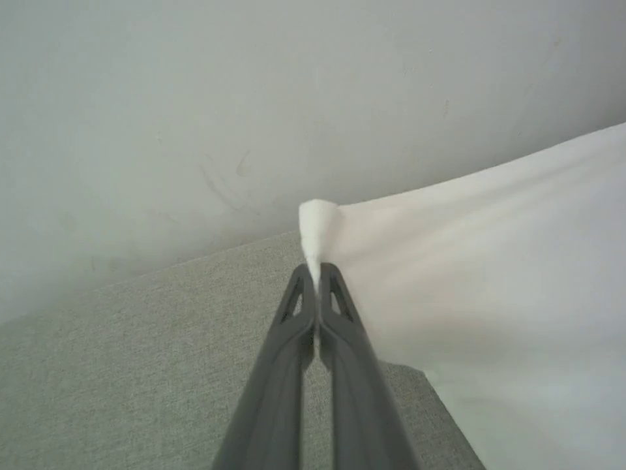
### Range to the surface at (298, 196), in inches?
The depth is 14 in.

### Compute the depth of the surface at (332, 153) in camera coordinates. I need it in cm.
About 33 cm.

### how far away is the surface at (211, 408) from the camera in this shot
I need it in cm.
The camera is 19 cm from the surface at (211, 408).

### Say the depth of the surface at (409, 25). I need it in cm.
About 25 cm from the camera.

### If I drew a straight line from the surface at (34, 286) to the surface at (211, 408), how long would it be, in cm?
About 33 cm.

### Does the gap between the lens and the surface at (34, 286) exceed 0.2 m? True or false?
true

